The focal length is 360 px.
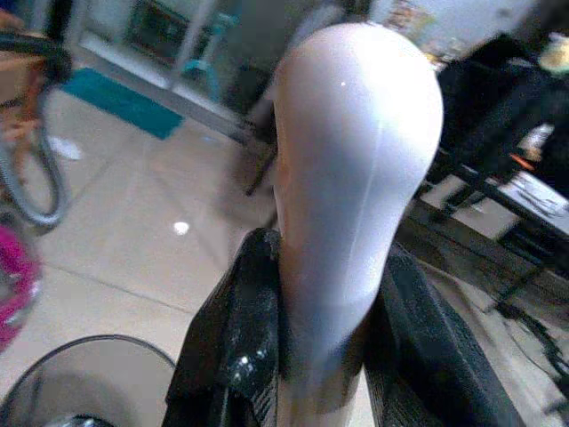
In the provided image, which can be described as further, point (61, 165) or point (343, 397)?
point (61, 165)

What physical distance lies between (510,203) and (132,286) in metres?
0.959

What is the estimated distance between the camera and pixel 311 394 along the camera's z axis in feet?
0.256

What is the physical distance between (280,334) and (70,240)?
0.973 m

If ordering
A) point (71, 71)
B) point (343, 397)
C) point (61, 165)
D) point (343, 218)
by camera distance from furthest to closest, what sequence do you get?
1. point (61, 165)
2. point (71, 71)
3. point (343, 397)
4. point (343, 218)

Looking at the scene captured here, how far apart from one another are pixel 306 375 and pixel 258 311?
24 mm

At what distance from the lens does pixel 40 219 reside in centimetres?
81.0

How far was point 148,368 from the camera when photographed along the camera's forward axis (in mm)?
567

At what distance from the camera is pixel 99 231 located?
940 mm

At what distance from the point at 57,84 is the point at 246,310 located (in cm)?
101.6

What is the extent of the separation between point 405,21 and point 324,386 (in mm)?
1655

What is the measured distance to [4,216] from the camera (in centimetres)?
60.3

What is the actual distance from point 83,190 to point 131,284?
1.089ft

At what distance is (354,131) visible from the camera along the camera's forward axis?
5.5cm

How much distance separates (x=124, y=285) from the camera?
869 millimetres

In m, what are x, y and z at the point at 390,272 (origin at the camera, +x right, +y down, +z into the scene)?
(0.020, 0.011, 0.068)

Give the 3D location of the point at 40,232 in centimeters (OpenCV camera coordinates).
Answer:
(-59.4, 4.5, 86.1)

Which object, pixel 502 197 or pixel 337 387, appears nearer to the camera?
pixel 337 387

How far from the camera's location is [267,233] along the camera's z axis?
3.09 inches

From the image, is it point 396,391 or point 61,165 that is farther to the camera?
point 61,165

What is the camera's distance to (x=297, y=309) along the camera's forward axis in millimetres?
67

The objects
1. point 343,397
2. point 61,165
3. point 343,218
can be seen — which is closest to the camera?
point 343,218

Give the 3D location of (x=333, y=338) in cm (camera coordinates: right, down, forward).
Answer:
(0.9, 2.4, 6.8)
